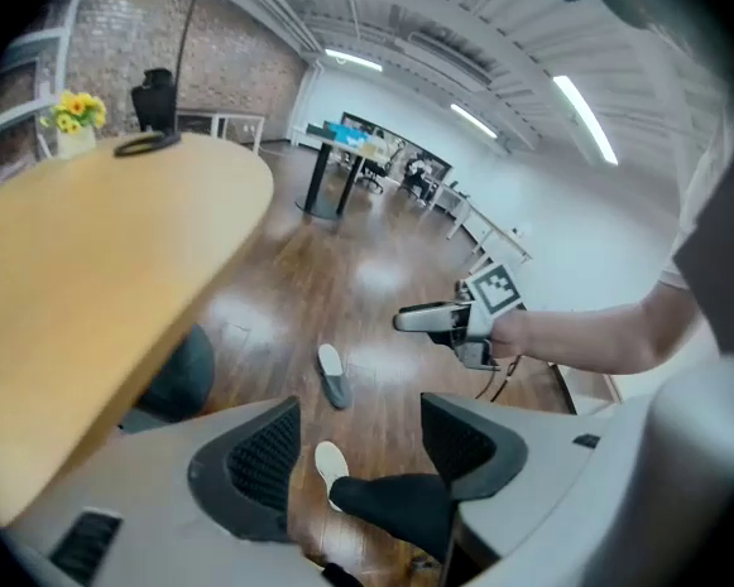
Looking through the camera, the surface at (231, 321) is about 2.7ft away.
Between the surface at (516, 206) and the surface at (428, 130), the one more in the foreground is the surface at (516, 206).
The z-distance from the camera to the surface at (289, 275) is 4.0ft.
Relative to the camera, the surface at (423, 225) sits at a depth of 11.3ft.
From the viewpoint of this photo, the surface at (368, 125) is 13.7ft away.
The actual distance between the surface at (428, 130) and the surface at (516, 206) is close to 10.0ft.
